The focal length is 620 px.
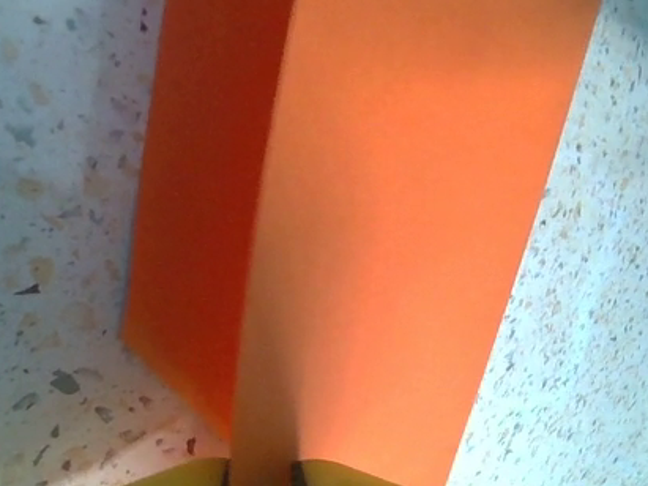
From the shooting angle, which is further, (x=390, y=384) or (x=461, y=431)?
(x=461, y=431)

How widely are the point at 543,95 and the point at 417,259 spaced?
0.05 metres

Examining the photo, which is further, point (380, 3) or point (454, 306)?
point (454, 306)

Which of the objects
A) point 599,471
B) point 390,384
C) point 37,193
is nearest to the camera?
point 37,193

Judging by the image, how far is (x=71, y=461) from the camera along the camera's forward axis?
9.0 centimetres

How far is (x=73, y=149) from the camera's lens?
76 mm

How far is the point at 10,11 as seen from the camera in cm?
6.6

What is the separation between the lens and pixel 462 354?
0.15 metres

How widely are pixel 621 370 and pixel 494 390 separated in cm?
9.0

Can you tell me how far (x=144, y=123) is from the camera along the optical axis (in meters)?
0.08

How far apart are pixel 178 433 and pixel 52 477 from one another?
2.2 centimetres

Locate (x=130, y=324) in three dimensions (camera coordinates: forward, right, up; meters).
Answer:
(0.088, -0.029, -0.012)

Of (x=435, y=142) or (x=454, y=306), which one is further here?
(x=454, y=306)

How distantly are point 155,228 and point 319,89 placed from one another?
1.14 inches

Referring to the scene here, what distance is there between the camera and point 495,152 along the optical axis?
0.408 feet

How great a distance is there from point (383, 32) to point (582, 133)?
0.10 metres

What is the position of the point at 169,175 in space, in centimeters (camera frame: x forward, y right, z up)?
(8.1, -2.1, 0.9)

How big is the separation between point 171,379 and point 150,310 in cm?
1.0

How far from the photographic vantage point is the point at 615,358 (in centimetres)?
23.0

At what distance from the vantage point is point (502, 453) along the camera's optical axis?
0.636ft

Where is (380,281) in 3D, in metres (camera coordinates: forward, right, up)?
(0.103, 0.009, -0.006)

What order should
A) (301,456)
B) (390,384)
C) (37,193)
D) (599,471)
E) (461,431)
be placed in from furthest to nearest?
(599,471) → (461,431) → (390,384) → (301,456) → (37,193)

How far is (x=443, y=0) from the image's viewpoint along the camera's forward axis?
3.69 inches
